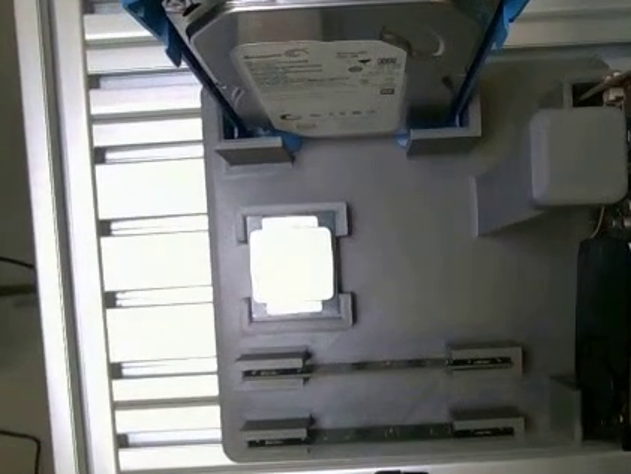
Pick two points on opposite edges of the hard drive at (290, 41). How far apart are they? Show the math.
Real size ≈ 11.0 cm
Edge pixels: (165, 41), (502, 41)
Apparent size = 502 - 165 = 337 px
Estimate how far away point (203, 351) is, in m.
0.327
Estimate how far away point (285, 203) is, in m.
0.314
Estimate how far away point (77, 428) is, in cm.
33.2
